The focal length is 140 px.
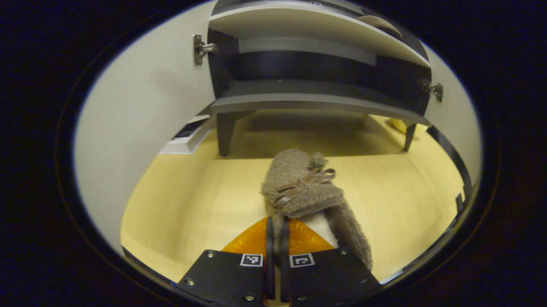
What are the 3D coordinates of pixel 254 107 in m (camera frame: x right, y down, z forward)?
(-0.027, -0.078, 0.181)

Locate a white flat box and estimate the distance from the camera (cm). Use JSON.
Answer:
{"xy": [189, 139], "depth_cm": 31.1}

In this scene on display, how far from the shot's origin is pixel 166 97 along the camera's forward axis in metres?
0.10

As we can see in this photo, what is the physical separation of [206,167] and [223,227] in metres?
0.16

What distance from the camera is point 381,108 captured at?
0.17 m

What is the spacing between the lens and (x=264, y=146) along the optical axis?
0.31 metres

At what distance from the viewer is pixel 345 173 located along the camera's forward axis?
227 mm

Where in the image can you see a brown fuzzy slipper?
(305, 187)

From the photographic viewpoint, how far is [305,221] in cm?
16.6

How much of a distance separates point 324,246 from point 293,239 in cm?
2.8

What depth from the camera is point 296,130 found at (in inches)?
13.85

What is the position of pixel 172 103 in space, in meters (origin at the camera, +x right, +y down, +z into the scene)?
(-0.108, -0.063, 0.106)

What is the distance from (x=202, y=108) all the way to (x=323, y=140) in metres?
0.27

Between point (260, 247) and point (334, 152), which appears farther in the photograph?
point (334, 152)

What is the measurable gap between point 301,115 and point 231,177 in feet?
1.02

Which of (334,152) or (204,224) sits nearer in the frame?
(204,224)

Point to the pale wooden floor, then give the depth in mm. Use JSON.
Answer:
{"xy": [192, 200], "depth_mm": 207}

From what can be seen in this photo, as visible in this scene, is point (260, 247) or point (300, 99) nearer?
point (260, 247)

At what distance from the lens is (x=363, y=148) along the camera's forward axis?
0.28 metres

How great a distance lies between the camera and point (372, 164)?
236 millimetres
